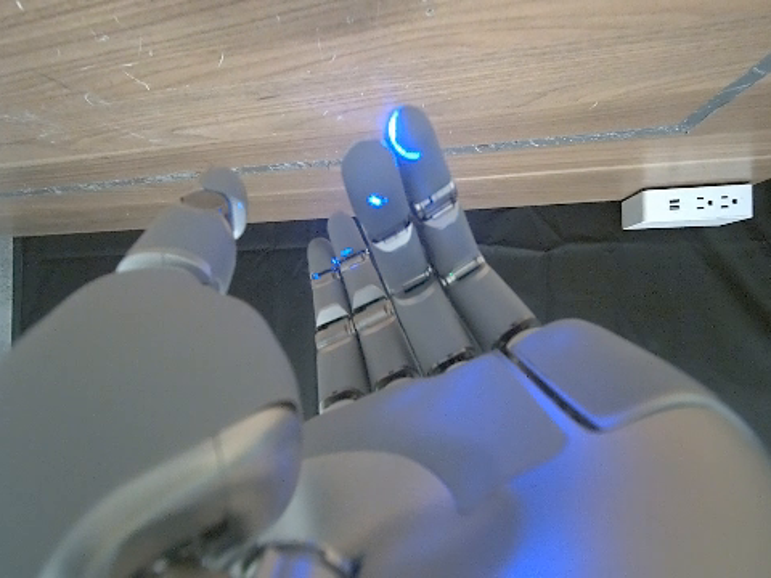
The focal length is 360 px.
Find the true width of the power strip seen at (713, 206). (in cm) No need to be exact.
5 cm

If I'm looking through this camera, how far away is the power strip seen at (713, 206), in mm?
498 mm

